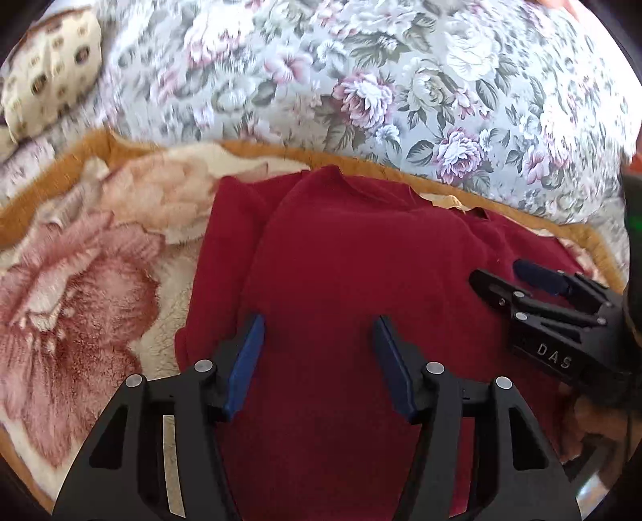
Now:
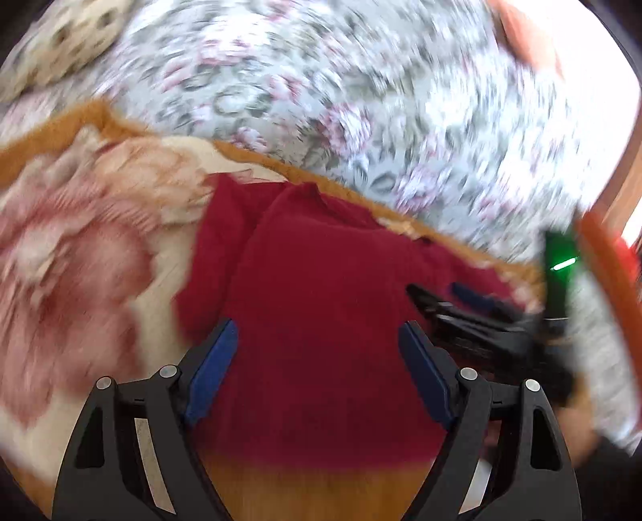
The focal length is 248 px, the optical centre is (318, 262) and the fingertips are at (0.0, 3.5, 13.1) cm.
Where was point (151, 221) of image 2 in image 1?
[155, 245]
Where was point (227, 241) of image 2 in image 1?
[235, 252]
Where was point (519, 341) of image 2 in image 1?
[603, 340]
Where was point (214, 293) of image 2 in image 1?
[225, 308]
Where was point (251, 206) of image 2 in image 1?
[260, 205]
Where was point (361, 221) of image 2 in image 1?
[400, 201]
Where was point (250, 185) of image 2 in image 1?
[262, 182]
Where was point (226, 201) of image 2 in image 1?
[230, 206]
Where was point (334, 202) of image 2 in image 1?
[364, 183]
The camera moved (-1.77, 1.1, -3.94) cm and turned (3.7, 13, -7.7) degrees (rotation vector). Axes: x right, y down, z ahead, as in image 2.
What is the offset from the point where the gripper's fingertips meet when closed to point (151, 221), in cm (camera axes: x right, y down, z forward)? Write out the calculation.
In image 1: (155, 245)
Lens distortion: significant, but it mostly cancels in the depth
Without the rotation = (155, 245) rotated by (-3.7, -13, 7.7) degrees = (64, 229)
Disparity in x = 64 − 151 = -87 px
Pixels from centre = 64 − 318 = -254 px
Depth = (focal length × move right − pixels from centre × move ahead) ÷ disparity = (248 × (-1.77) − (-254) × (-3.94)) ÷ (-87) = (-438.96 − 1000.76) ÷ (-87) = -1439.72 ÷ (-87) = 16.5 cm
Right of the camera ≈ -13.4 cm
Down from the camera ≈ -3.3 cm
From the fingertips = (right, down, depth) − fingertips = (-13.4, -3.3, 16.5) − (0.0, 3.5, 13.1) = (-13.4, -6.8, 3.4) cm
Between the fingers? no
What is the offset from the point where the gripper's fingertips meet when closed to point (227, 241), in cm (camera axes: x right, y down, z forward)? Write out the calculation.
In image 1: (235, 252)
Lens distortion: small
Without the rotation = (235, 252) rotated by (-3.7, -13, 7.7) degrees = (168, 252)
Disparity in x = 168 − 227 = -59 px
Pixels from centre = 168 − 318 = -150 px
Depth = (focal length × move right − pixels from centre × move ahead) ÷ disparity = (248 × (-1.77) − (-150) × (-3.94)) ÷ (-59) = (-438.96 − 591) ÷ (-59) = -1029.96 ÷ (-59) = 17.5 cm
Right of the camera ≈ -6.7 cm
Down from the camera ≈ -1.5 cm
From the fingertips = (right, down, depth) − fingertips = (-6.7, -1.5, 17.5) − (0.0, 3.5, 13.1) = (-6.7, -5.0, 4.4) cm
Between the fingers? no
